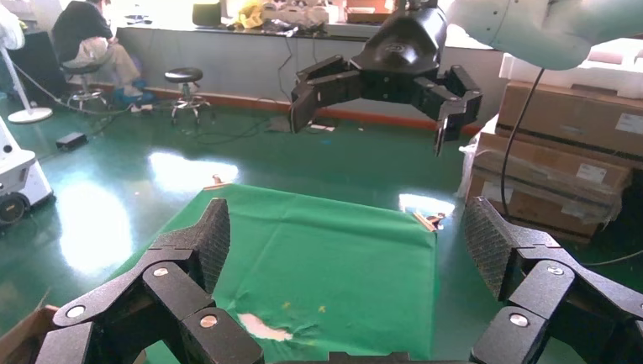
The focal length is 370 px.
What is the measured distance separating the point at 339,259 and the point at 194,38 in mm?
2946

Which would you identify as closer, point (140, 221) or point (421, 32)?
point (421, 32)

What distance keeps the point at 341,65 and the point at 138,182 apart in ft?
7.289

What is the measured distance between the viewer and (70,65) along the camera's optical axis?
2.958m

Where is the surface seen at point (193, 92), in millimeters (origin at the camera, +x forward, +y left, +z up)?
(3345, 1160, 817)

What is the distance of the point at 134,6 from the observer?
3.253 metres

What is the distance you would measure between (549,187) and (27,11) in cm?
420.5

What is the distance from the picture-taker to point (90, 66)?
2.990m

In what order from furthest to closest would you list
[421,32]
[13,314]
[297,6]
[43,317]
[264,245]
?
1. [297,6]
2. [13,314]
3. [264,245]
4. [43,317]
5. [421,32]

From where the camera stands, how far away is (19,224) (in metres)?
1.856

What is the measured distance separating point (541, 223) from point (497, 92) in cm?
105.9

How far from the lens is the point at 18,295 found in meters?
1.482

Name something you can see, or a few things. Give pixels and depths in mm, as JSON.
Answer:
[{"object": "box", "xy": [11, 345], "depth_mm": 511}]

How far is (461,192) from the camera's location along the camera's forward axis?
2.115 m

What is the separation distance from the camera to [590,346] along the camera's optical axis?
0.097m

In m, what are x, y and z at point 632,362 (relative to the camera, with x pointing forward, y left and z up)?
(0.083, -0.073, -0.042)

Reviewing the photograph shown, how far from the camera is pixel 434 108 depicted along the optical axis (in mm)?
280

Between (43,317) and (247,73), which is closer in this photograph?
(43,317)
